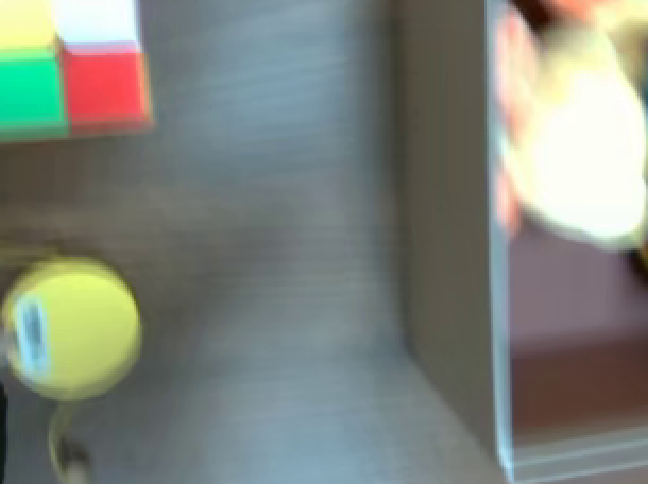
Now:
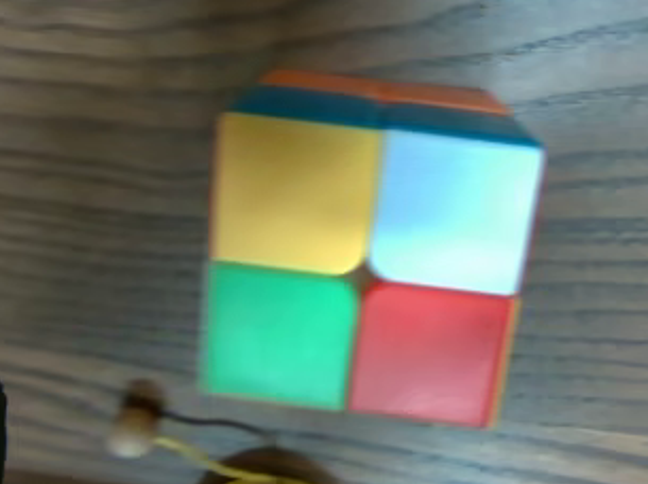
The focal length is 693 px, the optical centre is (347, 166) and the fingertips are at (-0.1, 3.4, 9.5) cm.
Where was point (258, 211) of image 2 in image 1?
out of view
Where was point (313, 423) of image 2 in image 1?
[78, 217]
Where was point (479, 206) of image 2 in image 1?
out of view
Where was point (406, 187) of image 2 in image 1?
out of view
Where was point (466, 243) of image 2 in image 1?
[104, 18]
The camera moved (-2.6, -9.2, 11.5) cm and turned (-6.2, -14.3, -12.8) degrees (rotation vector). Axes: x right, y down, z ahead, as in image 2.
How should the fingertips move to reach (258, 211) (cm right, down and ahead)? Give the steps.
Same point in image 1: out of view, so can't triangulate
Estimated depth ≈ 10.8 cm
Right of the camera = (x − centre x) × depth ÷ focal length = (258 − 347) × 10.8 ÷ 693 = -1.4 cm
Down from the camera = (y − centre y) × depth ÷ focal length = (211 − 166) × 10.8 ÷ 693 = 0.7 cm
Offset = (right, down, depth) − fingertips = (-1.4, 0.7, 10.8) − (-0.1, 3.4, 9.5) = (-1.3, -2.7, 1.3) cm
Between the fingers? no
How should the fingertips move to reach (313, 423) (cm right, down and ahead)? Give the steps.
Same point in image 1: (78, 217)
Lens distortion: small
With the camera's turn undone = (78, 217) rotated by (6.2, 14.3, 12.8) degrees = (265, 103)
Shift in y = 103 − 423 = -320 px
Pixels from centre = 103 − 166 = -63 px
Depth = (focal length × move down − pixels from centre × move ahead) ÷ shift = (693 × (-9.2) − (-63) × 11.5) ÷ (-320) = (-6375.6 − (-724.5)) ÷ (-320) = -5651.1 ÷ (-320) = 17.7 cm
Right of the camera = (x − centre x) × depth ÷ focal length = (313 − 347) × 17.7 ÷ 693 = -0.9 cm
Down from the camera = (y − centre y) × depth ÷ focal length = (423 − 166) × 17.7 ÷ 693 = 6.6 cm
Offset = (right, down, depth) − fingertips = (-0.9, 6.6, 17.7) − (-0.1, 3.4, 9.5) = (-0.8, 3.2, 8.2) cm
Between the fingers? no
